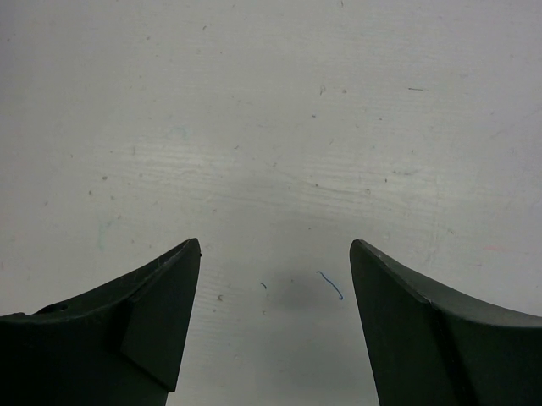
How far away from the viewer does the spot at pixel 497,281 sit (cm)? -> About 20.9 centimeters from the camera.
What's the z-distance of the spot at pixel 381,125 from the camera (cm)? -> About 22.6 centimeters.
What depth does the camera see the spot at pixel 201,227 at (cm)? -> 23.3 centimeters from the camera.
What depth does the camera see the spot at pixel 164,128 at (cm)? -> Looks like 24.3 centimeters.
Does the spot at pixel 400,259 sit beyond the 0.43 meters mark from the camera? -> no
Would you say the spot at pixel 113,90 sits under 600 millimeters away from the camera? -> yes
